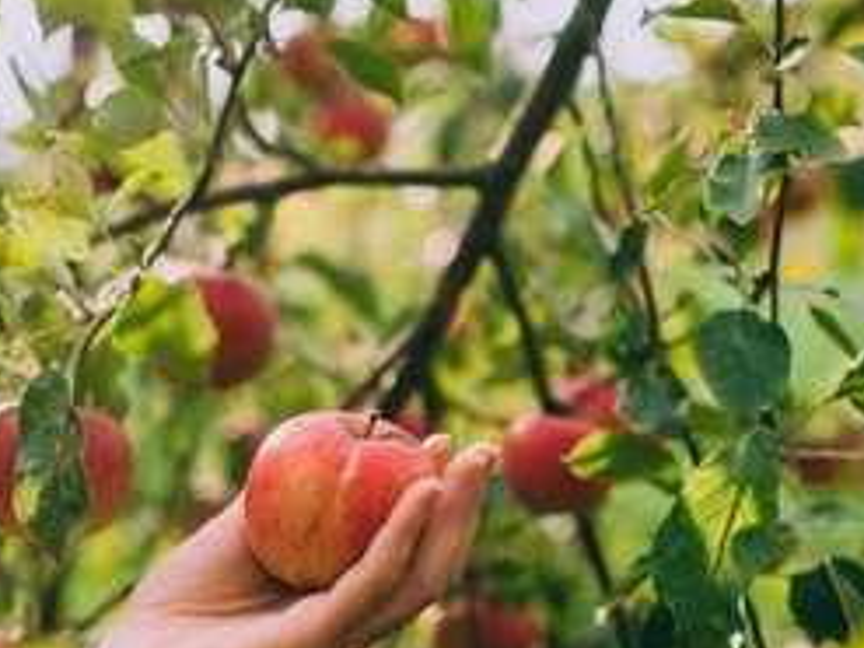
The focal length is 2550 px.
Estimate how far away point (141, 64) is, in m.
1.087
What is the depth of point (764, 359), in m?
0.994
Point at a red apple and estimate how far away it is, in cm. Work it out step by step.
Location: (327, 492)
Endpoints: (260, 558), (397, 429)
Size in pixels = sqrt((397 - 260)^2 + (558 - 429)^2) = 188 px
Real size ≈ 7.9 cm
Distance from the camera = focal length * real size / size in pixels = 2550 * 7.9 / 188 = 107.2 cm
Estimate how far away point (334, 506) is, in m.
1.061
